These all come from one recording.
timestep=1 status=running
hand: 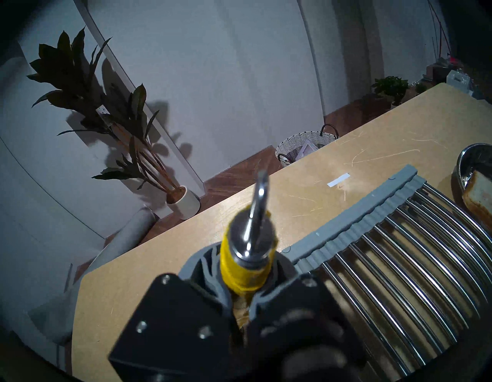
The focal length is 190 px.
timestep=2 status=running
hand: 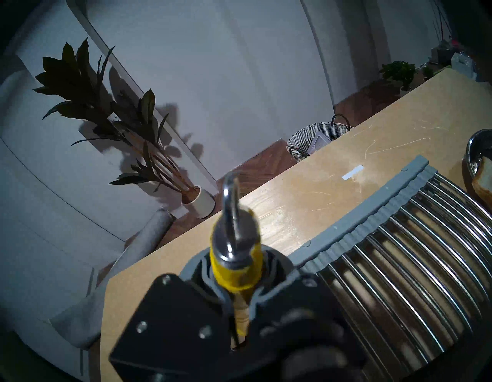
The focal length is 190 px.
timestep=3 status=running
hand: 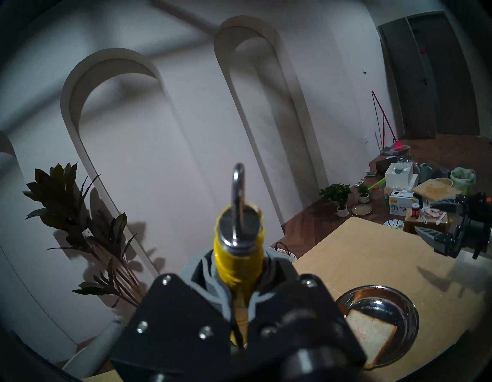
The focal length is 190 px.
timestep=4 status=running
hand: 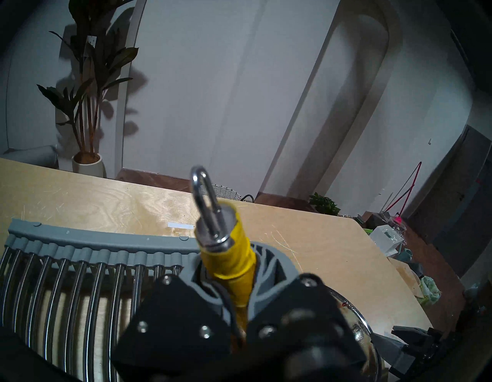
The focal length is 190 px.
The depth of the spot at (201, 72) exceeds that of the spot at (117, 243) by 1.19 m.
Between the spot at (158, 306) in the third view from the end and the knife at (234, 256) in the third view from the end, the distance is 0.03 m.
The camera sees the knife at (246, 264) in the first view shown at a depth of 0.07 m.
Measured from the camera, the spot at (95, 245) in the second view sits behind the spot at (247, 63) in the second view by 0.40 m.
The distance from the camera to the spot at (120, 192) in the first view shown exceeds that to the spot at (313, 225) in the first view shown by 1.38 m.
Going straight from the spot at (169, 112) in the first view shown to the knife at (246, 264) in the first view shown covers 1.62 m.
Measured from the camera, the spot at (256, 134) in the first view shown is 1.76 m away.
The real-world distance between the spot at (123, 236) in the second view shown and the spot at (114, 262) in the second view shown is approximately 0.33 m.
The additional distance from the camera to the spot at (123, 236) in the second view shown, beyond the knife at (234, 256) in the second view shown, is 1.94 m.
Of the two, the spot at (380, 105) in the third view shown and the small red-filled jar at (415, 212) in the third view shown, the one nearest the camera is the small red-filled jar at (415, 212) in the third view shown.
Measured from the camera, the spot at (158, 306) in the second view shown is 0.06 m away.
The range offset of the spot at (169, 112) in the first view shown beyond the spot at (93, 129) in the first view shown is 0.41 m.
